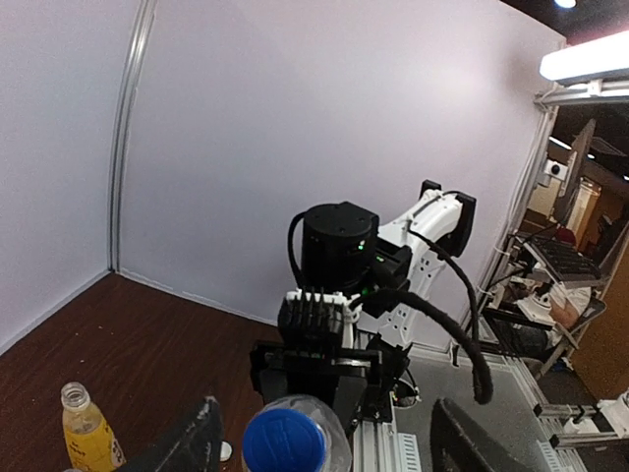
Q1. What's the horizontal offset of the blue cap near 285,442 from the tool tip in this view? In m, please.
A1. From here, 0.014 meters to the left.

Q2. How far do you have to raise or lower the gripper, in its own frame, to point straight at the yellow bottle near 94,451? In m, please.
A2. Move 0.218 meters down.

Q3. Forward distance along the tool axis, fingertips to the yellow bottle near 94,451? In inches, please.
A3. 2.8 inches more.

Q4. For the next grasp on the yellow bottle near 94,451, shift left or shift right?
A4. Pretty sure it's left.

